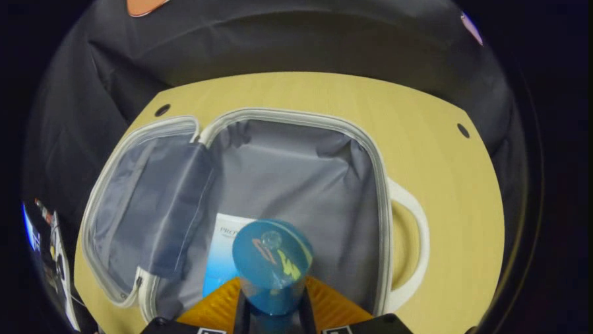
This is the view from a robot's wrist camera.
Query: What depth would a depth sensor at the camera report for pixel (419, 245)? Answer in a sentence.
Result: The camera is 25.1 centimeters from pixel (419, 245).
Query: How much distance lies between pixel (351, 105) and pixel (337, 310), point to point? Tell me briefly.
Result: Around 44.5 centimeters, point to point.
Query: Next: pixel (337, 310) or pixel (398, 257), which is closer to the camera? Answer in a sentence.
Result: Pixel (337, 310) is closest.
